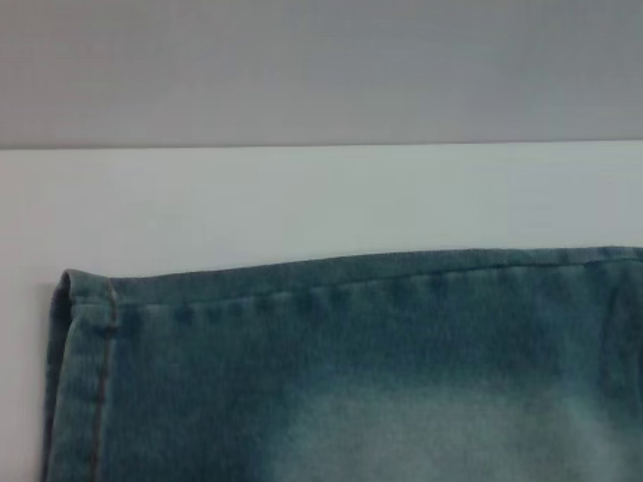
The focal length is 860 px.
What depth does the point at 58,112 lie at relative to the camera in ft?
1.264

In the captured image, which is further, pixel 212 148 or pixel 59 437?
pixel 212 148

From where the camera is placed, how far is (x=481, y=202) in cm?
45.9

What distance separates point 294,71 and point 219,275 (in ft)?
0.326

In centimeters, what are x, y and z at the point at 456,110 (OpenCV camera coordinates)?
(6.9, -6.7, 44.5)

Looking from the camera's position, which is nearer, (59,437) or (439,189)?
(59,437)

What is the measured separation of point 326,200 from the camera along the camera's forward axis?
1.414 ft

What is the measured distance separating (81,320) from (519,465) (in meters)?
0.189

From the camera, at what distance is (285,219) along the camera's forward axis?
0.416 meters

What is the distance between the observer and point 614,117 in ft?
1.588

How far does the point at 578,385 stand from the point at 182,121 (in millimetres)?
221

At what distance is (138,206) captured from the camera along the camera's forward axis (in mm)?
398

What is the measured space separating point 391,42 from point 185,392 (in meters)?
0.180

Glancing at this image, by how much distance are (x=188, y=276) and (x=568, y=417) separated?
0.586 feet

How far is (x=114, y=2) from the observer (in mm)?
340

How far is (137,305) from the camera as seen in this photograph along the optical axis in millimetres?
358

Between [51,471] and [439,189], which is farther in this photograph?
[439,189]

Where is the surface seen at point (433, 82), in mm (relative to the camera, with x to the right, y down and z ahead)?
(55, -77, 421)

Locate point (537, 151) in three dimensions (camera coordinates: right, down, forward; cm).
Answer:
(12.4, -5.2, 49.7)

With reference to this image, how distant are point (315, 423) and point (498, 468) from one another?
0.078m

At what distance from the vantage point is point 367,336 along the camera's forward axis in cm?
37.9
